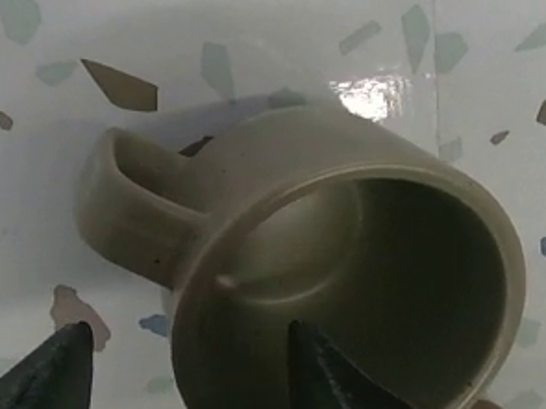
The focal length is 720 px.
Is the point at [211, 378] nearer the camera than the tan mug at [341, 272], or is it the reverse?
the point at [211, 378]
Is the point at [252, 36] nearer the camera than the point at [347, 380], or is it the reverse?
the point at [347, 380]
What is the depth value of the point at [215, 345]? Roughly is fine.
15 centimetres
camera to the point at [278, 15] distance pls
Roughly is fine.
16 centimetres
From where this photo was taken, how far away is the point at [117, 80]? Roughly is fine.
15 centimetres
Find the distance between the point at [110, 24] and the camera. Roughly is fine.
15 centimetres
